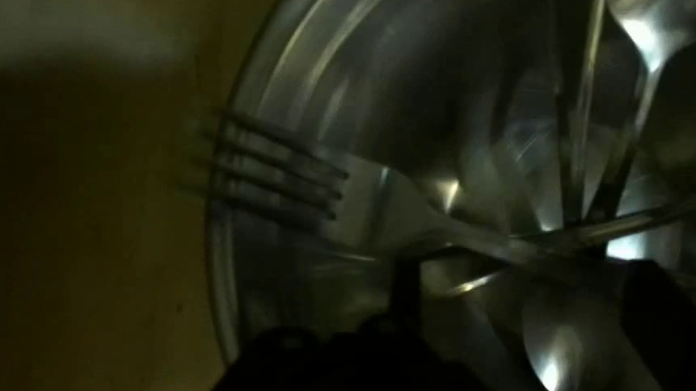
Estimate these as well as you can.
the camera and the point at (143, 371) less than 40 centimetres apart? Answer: yep
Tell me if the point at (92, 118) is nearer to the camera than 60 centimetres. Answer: yep
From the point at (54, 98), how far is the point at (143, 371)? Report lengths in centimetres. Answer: 13.4 centimetres
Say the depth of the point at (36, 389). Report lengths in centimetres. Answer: 29.1 centimetres
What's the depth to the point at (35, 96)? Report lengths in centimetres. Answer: 29.9 centimetres
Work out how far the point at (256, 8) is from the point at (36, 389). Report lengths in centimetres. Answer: 20.5 centimetres
